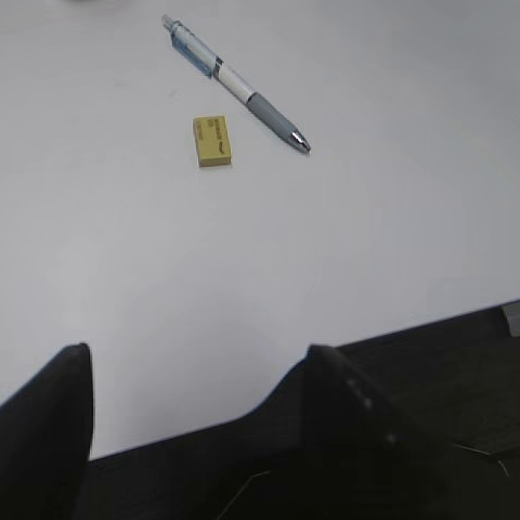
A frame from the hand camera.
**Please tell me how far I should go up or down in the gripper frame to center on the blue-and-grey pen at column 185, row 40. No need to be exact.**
Go 3 inches up.

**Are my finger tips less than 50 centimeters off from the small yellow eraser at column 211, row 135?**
yes

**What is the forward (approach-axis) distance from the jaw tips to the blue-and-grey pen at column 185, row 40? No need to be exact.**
The blue-and-grey pen at column 185, row 40: 12 inches.

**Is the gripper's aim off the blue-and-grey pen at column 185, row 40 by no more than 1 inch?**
no

